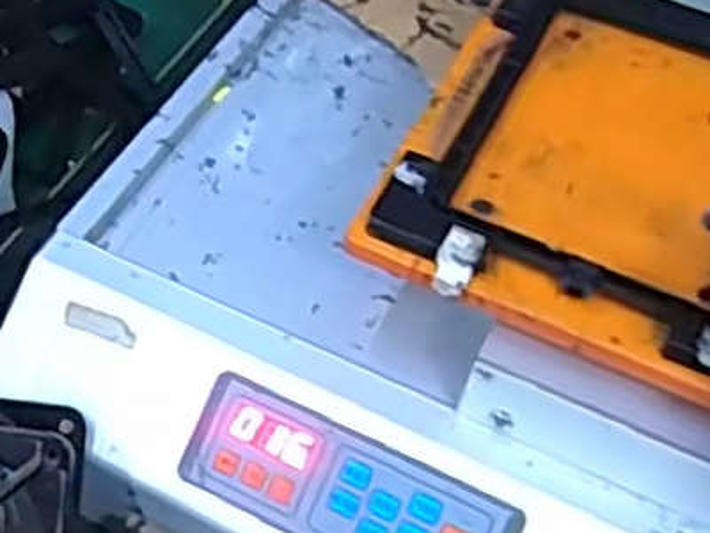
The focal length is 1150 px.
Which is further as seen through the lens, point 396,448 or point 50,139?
point 50,139

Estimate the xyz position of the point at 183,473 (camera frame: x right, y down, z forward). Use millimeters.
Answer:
(-64, 76, 421)

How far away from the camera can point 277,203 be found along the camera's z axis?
0.479m

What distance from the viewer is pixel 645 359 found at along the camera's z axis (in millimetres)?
391

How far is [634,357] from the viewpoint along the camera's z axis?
1.285ft

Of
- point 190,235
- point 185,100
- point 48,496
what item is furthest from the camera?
point 185,100

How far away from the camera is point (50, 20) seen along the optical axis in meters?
0.665

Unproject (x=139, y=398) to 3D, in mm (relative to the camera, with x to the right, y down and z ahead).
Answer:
(-82, 50, 427)

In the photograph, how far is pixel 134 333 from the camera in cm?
42.9

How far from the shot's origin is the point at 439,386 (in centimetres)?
43.0

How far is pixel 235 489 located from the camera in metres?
0.419

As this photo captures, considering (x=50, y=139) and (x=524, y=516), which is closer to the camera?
(x=524, y=516)

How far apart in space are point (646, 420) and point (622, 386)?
1.3 centimetres

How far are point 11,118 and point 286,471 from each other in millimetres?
294

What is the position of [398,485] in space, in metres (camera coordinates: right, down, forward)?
(0.013, 0.076, 0.411)

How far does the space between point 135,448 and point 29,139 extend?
28.8 cm

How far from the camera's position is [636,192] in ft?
1.441

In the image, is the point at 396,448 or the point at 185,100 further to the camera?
the point at 185,100

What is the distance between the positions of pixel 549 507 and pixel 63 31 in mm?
420

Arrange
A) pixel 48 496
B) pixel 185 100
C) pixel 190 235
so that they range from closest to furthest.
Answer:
pixel 48 496
pixel 190 235
pixel 185 100

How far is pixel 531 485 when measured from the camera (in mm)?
413

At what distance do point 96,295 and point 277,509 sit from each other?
105mm
